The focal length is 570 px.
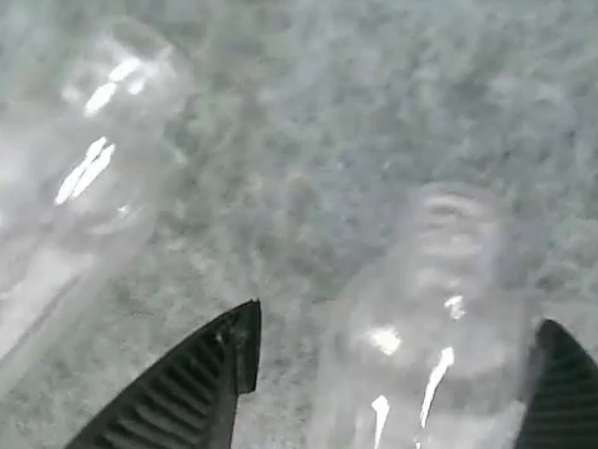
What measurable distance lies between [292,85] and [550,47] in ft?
0.17

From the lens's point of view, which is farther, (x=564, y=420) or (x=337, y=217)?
(x=337, y=217)

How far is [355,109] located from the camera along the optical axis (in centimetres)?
12.4

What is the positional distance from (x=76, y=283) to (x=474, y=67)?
4.37 inches

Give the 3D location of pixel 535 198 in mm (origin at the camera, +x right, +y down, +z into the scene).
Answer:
(54, -6, 130)

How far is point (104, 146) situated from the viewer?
13.3 cm

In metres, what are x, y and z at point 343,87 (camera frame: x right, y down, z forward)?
(0.010, -0.029, 0.123)

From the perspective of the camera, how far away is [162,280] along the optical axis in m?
0.15

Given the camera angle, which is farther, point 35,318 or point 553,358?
point 35,318

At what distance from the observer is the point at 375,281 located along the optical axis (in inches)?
5.63

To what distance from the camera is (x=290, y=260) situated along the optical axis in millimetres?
143

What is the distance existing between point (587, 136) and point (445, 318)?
51 mm

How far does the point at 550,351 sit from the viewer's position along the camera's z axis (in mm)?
110

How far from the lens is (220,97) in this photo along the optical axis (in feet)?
0.41

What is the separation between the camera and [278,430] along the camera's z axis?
169mm

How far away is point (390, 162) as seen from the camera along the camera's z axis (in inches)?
5.09

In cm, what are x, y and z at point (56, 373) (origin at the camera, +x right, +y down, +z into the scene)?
(-7.0, 4.3, 16.6)

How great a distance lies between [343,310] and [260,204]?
0.04 metres

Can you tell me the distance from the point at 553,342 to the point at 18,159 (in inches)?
4.90

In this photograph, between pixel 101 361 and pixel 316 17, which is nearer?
pixel 316 17
